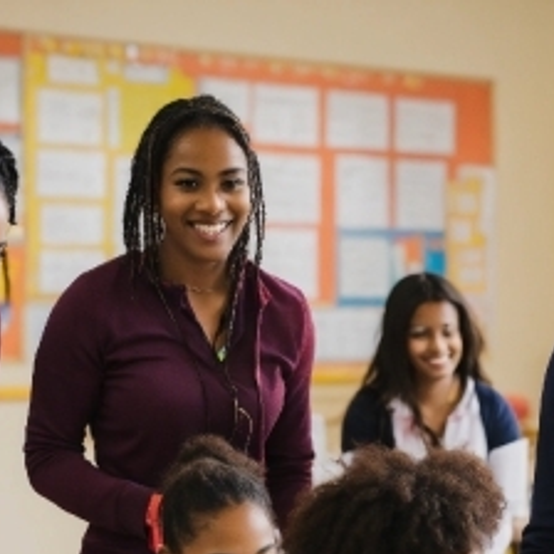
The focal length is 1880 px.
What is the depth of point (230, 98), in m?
7.490
